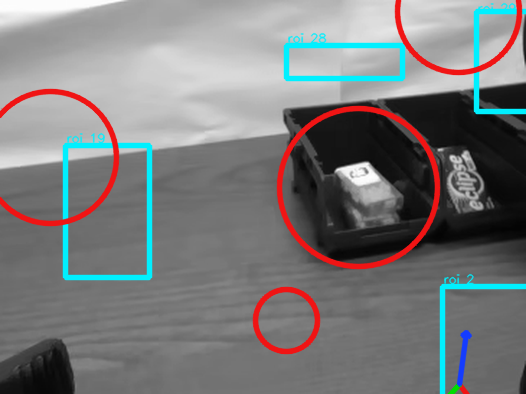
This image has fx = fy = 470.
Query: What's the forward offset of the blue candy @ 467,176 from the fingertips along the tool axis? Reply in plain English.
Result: 32.7 cm ahead.
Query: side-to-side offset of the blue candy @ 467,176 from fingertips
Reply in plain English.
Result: It comes to 14.3 cm right.
